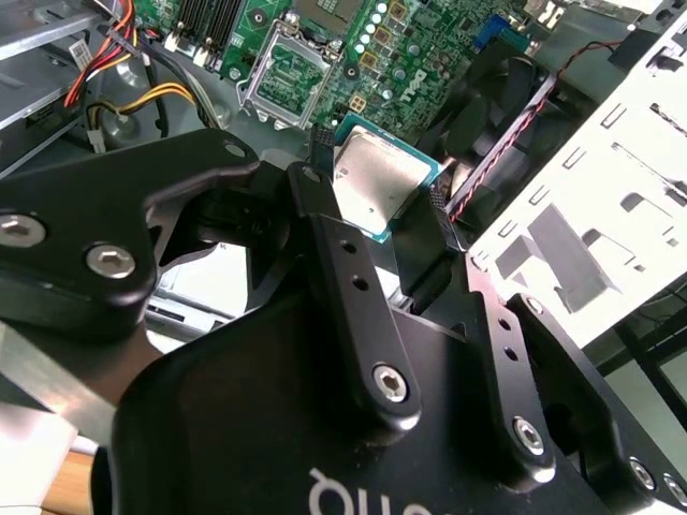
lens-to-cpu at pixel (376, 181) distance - 6.0 inches
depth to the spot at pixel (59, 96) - 11.3 inches
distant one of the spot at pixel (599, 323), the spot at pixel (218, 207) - the spot at pixel (599, 323)
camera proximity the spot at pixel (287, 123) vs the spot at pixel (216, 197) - the spot at pixel (216, 197)
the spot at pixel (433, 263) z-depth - 5.3 inches
